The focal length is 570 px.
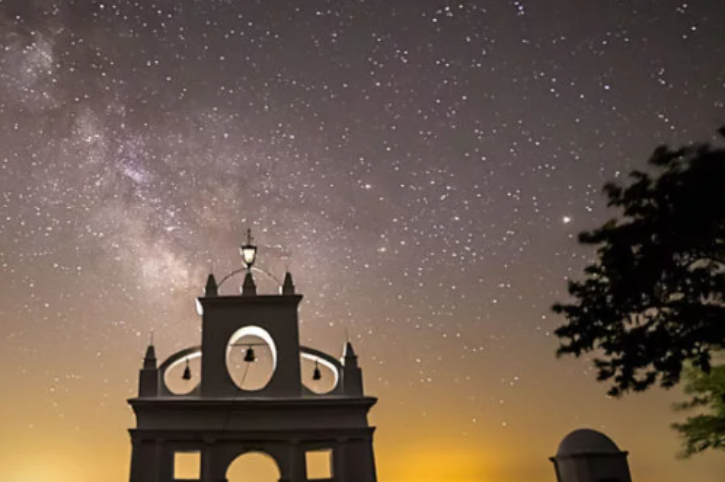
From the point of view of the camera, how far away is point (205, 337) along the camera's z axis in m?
20.8

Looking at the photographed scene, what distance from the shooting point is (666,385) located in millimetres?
17236

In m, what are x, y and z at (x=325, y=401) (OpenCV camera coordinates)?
(-1.39, 5.70, 19.63)

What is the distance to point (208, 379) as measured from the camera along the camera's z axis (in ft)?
64.7

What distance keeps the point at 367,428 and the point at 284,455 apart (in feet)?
9.93

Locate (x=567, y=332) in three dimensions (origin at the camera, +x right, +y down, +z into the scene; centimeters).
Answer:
(578, 281, 1778)

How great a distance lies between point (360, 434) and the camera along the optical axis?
1929cm

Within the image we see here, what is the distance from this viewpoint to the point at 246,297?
841 inches

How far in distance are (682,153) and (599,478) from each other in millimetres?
9305

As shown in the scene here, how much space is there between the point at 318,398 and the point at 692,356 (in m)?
11.0

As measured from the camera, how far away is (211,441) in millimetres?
18332

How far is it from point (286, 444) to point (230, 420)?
2.12 m

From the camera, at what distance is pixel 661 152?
17.6 meters

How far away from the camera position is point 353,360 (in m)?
20.9

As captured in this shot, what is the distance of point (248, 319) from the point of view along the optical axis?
21.2 m

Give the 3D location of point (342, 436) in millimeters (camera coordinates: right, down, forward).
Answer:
(-747, 6785, 19170)
